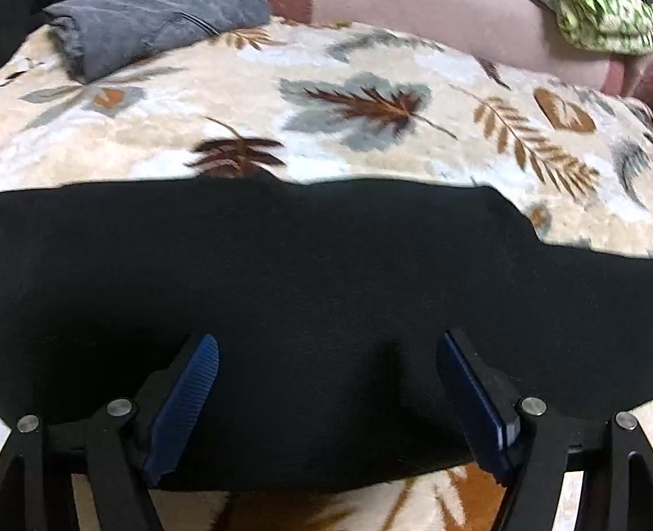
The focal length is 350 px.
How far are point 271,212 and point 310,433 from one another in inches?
3.82

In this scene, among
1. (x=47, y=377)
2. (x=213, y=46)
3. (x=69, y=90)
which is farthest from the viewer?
(x=213, y=46)

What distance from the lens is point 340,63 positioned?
33.3 cm

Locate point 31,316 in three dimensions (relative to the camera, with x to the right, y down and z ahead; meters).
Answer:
(-0.123, 0.024, 0.109)

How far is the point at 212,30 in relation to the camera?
0.31m

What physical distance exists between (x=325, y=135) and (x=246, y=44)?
193 mm

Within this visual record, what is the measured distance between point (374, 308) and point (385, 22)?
0.51 m

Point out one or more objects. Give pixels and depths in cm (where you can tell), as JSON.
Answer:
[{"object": "folded grey garment", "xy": [150, 15], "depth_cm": 26.2}, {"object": "black garment", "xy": [23, 9]}, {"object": "leaf-patterned blanket", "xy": [356, 112], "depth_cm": 27.5}, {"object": "green patterned cloth", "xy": [614, 3]}]

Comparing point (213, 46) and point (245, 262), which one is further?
point (213, 46)

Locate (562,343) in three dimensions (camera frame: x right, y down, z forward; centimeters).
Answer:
(11.7, 4.1, 14.5)

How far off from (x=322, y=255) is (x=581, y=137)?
41.2 centimetres

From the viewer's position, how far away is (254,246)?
149 mm

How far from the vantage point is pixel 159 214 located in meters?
0.15

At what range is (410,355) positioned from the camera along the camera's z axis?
0.14m

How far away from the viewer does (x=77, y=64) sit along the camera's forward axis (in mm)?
239

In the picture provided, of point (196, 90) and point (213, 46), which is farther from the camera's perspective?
point (213, 46)

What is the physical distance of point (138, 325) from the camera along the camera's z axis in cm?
12.1

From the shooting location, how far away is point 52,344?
0.11 m
